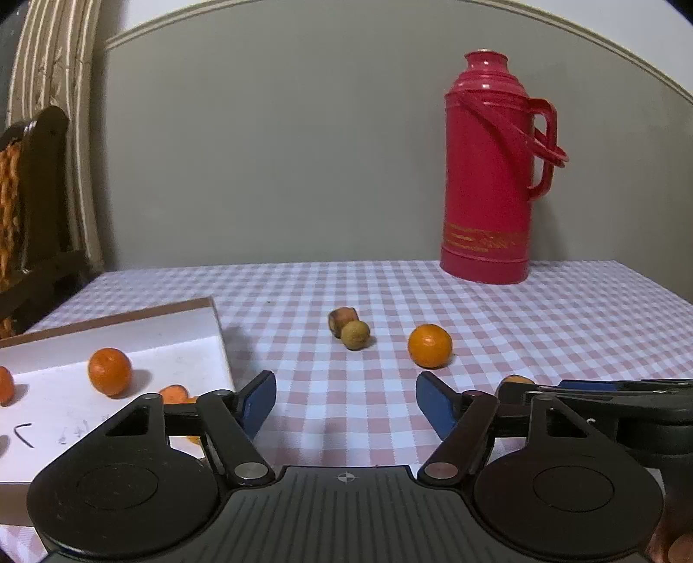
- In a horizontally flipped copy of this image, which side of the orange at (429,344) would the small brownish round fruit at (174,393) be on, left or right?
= right
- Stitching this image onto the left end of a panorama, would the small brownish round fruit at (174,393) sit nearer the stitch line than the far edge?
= no
